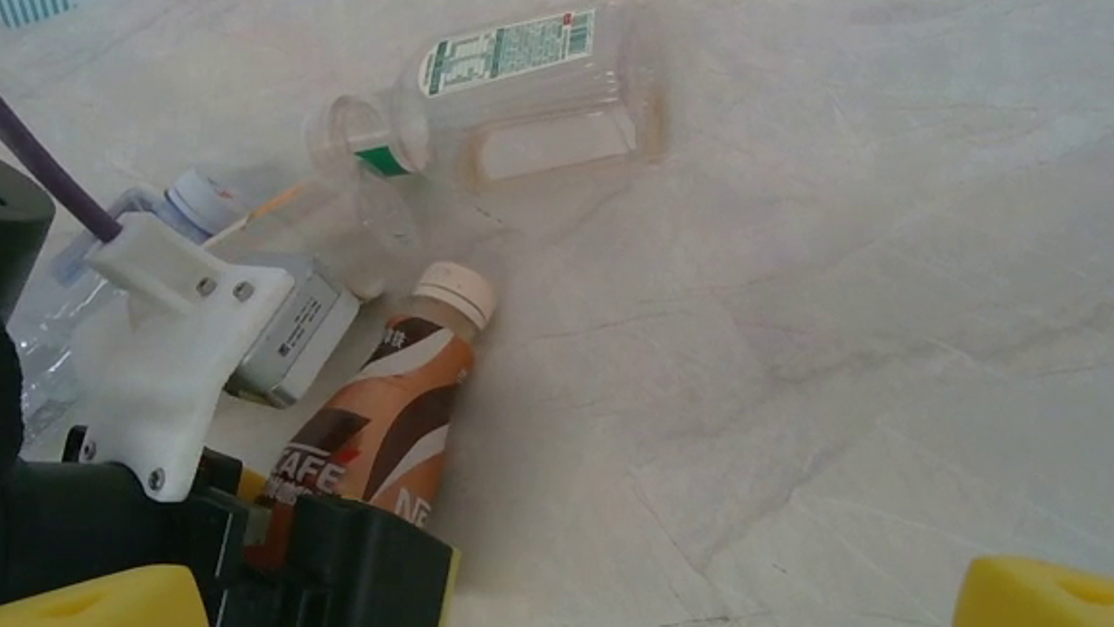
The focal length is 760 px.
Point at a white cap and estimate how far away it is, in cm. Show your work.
Location: (451, 283)
Edges: (424, 273), (493, 308)
Size in the image = √((493 - 424)² + (308 - 273)²) = 77 px
Actual size ≈ 3.1 cm
Depth = focal length × actual size / size in the image = 760 × 3.1 / 77 = 30.6 cm
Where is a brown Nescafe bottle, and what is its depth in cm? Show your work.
Location: (370, 447)
Edges: (335, 394), (440, 477)
Size in the image = √((440 - 335)² + (477 - 394)²) = 134 px
Actual size ≈ 5.0 cm
Depth = focal length × actual size / size in the image = 760 × 5.0 / 134 = 28.4 cm
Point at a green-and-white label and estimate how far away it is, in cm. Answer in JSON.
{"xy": [503, 52], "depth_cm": 30.0}
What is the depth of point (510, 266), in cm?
32.8
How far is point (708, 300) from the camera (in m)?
0.286
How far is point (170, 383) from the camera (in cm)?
20.9
